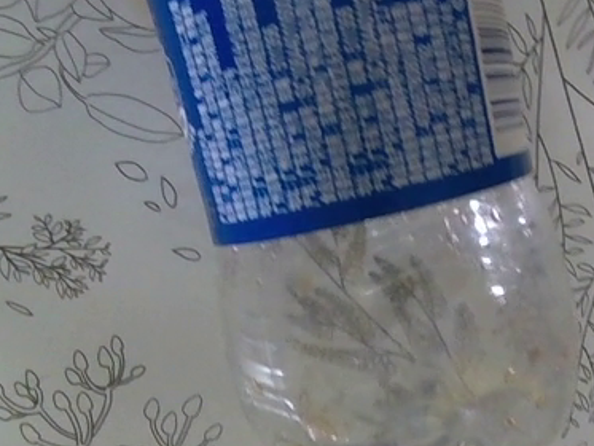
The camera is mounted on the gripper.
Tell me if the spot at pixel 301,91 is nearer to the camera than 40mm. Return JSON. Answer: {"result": false}
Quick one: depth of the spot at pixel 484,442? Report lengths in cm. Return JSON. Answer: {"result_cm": 15.8}
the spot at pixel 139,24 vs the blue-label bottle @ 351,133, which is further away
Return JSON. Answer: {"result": "spot at pixel 139,24"}
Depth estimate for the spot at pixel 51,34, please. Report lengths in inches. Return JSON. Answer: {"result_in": 5.3}
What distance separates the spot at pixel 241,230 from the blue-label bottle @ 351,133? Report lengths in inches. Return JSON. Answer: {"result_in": 0.9}
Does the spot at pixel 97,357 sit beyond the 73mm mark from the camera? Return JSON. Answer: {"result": true}
